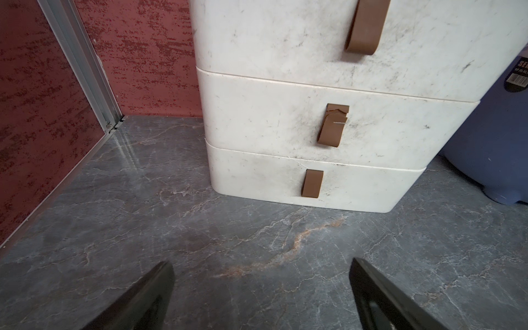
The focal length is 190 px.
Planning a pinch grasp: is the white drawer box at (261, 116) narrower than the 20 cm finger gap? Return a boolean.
True
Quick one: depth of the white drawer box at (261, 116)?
Depth: 0.184 m.
